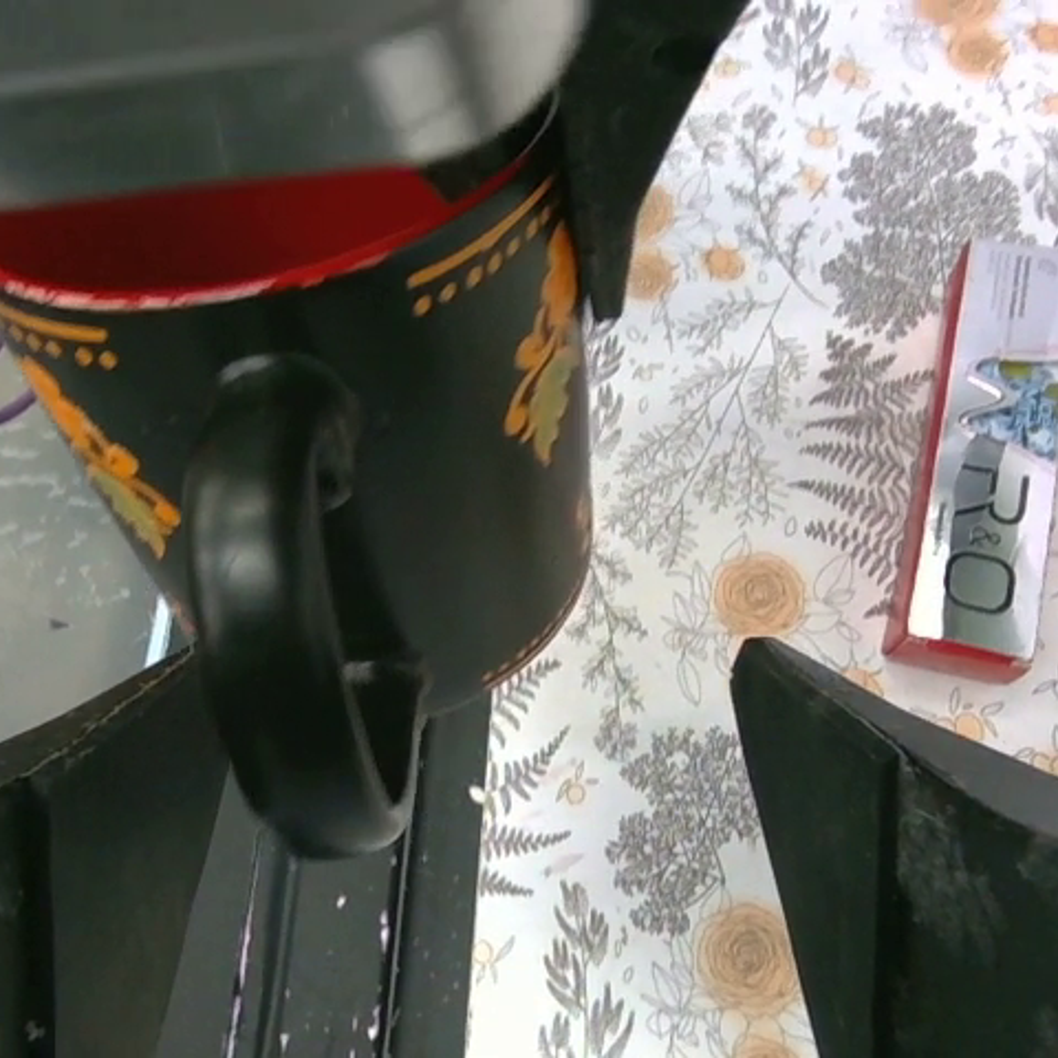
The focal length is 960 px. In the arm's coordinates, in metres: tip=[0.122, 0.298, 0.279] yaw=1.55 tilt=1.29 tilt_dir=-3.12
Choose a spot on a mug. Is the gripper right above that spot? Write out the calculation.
Mug: at (450, 422)
Spot straight below the gripper: (566, 839)
Gap right in the image: about -0.004 m
Gap up in the image: about 0.034 m
Image right, in the arm's axes = (cos(yaw), sin(yaw)) = (cos(1.55), sin(1.55)) = (0.021, 1.000)
Image up, in the arm's axes = (-sin(yaw), cos(yaw)) = (-1.000, 0.021)
Move = gap right * image right + gap up * image up = -0.004 * (0.021, 1.000) + 0.034 * (-1.000, 0.021) = (-0.034, -0.003) m
Goal = tip + move = (0.122, 0.298) + (-0.034, -0.003) = (0.088, 0.295) m
Length of the move = sqrt((-0.034)^2 + (-0.003)^2) = 0.034 m
Lined up (within 0.02 m)? 0.034 >= 0.02, so no
